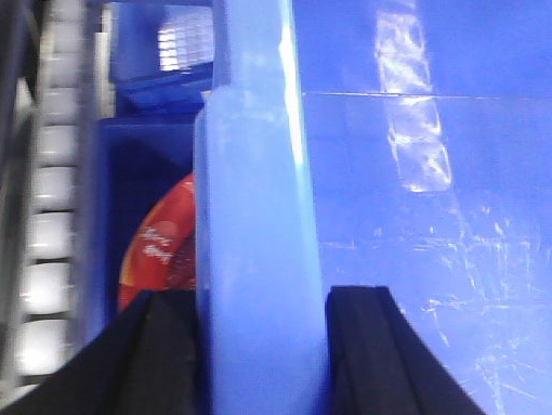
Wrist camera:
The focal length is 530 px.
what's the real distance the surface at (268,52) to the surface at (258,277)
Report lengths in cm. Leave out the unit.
4.9
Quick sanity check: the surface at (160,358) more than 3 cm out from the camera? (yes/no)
Yes.
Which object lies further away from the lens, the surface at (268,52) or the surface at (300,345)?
surface at (268,52)
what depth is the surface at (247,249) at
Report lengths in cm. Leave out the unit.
9.5
